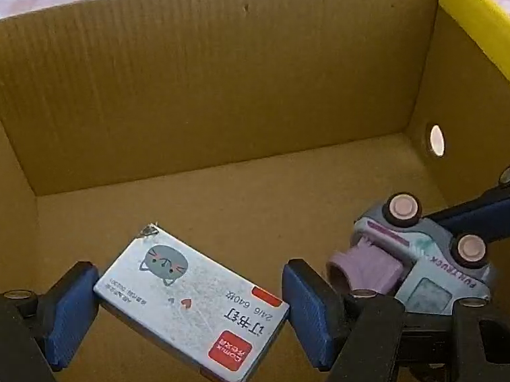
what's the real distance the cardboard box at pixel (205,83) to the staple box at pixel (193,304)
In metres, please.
0.134
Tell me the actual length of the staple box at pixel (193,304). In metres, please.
0.051
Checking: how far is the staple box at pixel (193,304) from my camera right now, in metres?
0.137
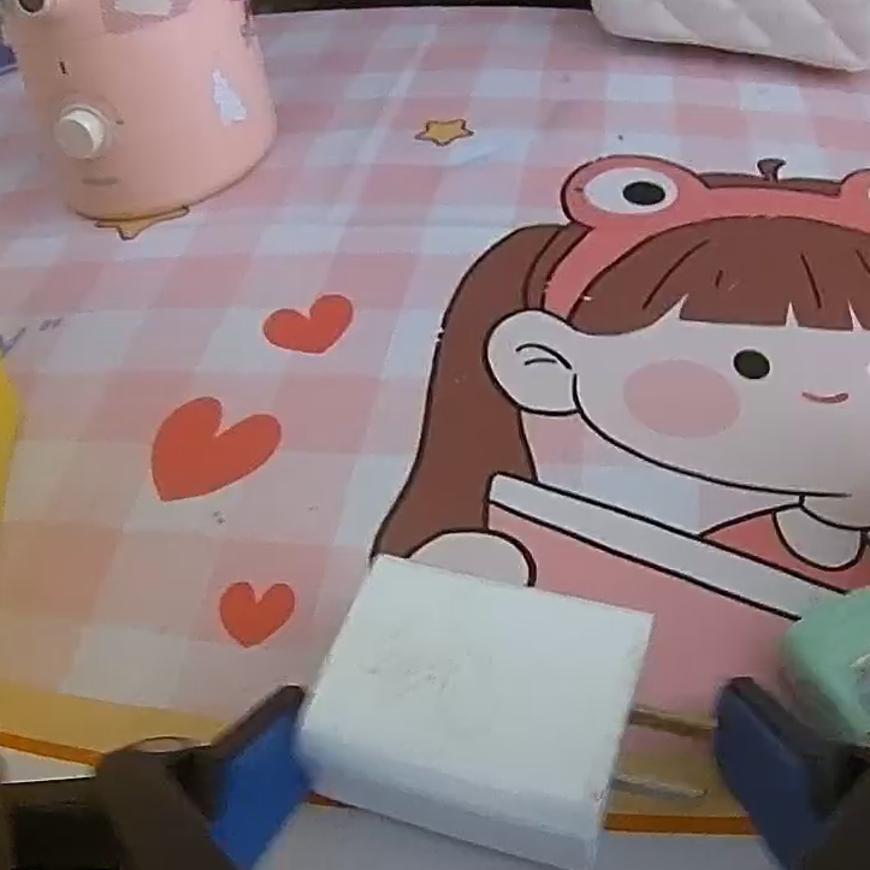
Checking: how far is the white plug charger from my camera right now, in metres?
0.137
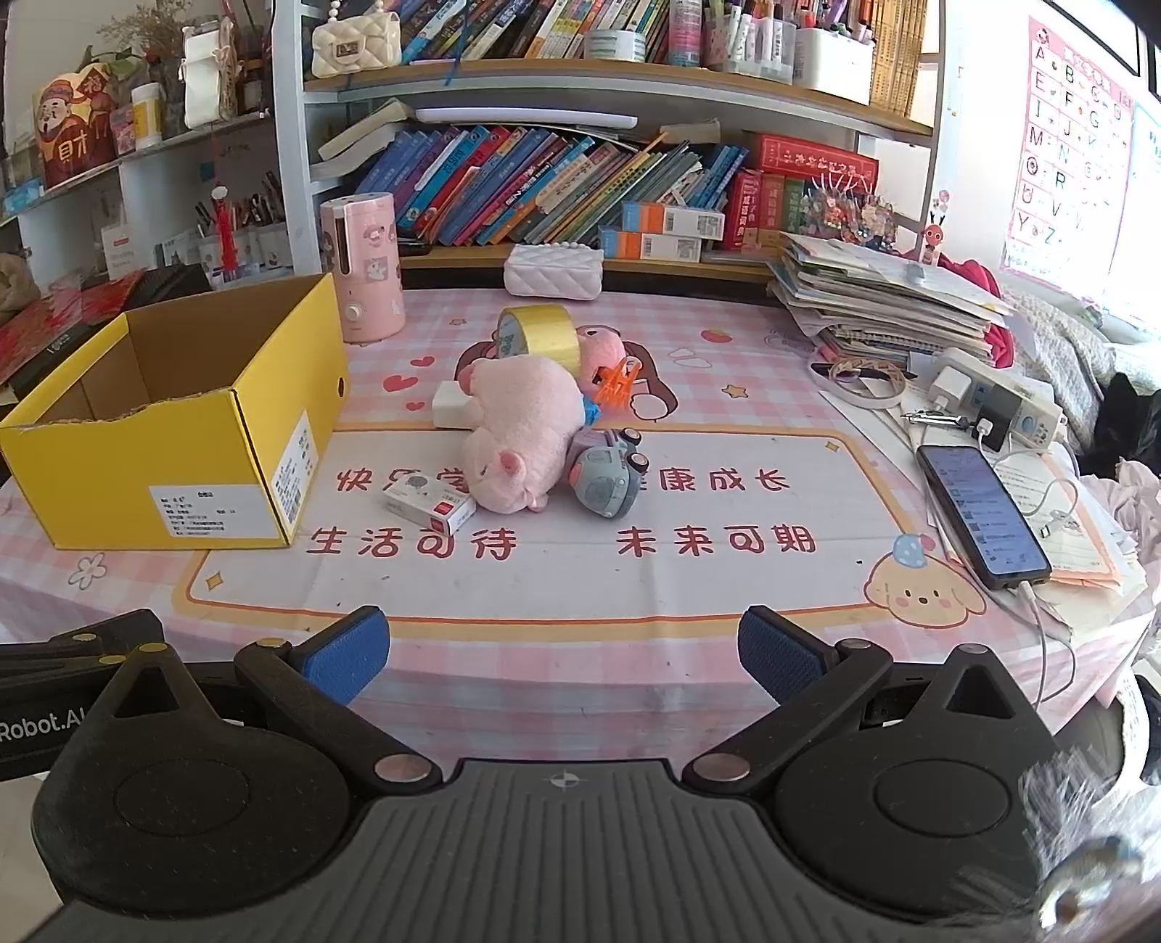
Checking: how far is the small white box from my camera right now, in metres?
0.332
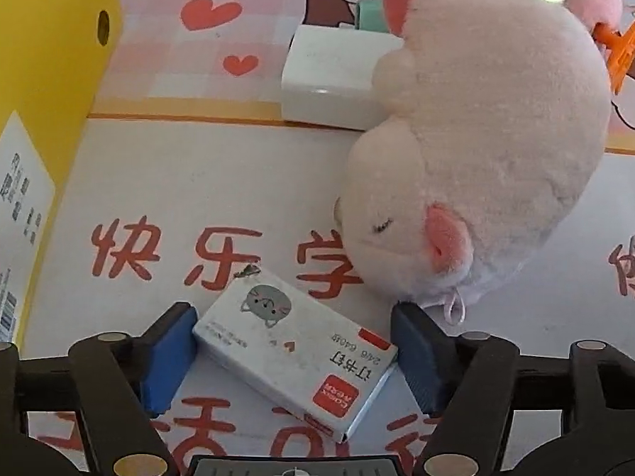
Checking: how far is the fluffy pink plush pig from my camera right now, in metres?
0.136
